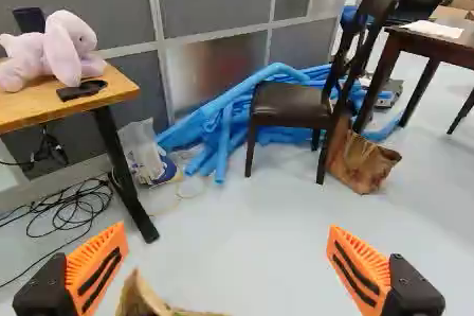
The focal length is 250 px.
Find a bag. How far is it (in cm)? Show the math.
Location: (359, 162)
Opposite edges: (339, 180), (369, 140)
Size in pixels = sqrt((369 - 339)^2 + (180 - 140)^2) = 50 px
Real size: about 29.0 cm
Depth = focal length * real size / size in pixels = 250 * 29.0 / 50 = 145.0 cm
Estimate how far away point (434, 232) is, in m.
1.241
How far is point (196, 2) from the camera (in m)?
1.402
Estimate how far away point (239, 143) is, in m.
1.806
